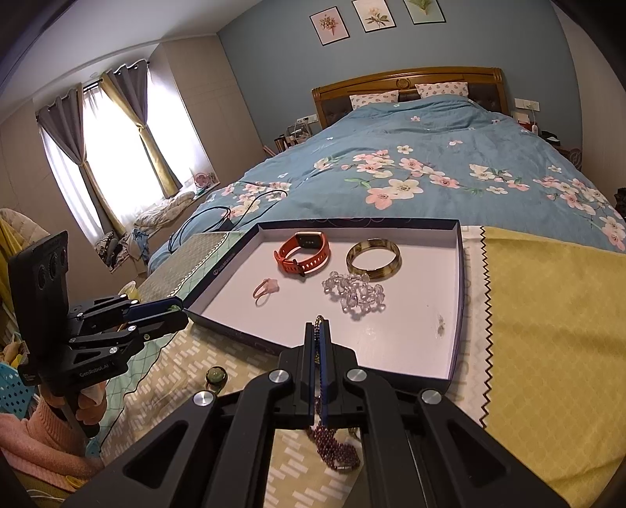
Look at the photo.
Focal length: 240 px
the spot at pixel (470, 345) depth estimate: 15.7 cm
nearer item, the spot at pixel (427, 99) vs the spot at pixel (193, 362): the spot at pixel (193, 362)
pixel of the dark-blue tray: (411, 332)
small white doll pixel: not in the image
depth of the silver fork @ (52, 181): silver fork not found
